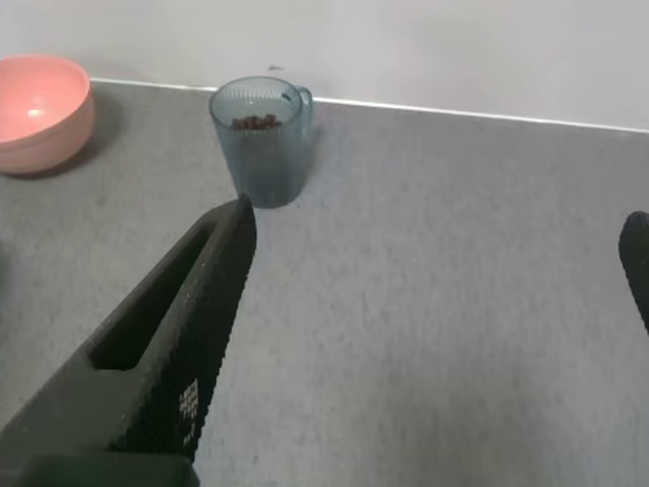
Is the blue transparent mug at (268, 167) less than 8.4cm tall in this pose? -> No.
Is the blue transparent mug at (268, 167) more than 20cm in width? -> No.
